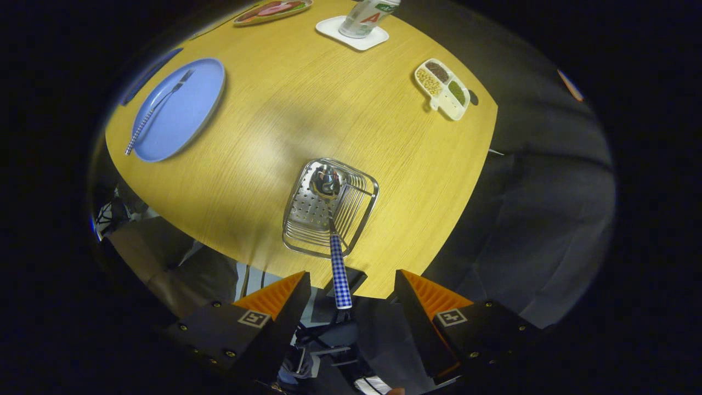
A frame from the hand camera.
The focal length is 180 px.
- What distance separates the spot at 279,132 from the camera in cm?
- 22.3 cm
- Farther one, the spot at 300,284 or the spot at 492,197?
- The spot at 492,197
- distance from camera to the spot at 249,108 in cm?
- 19.5 cm
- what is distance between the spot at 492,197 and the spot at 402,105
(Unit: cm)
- 48.2 cm
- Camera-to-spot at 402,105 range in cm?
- 27.0 cm
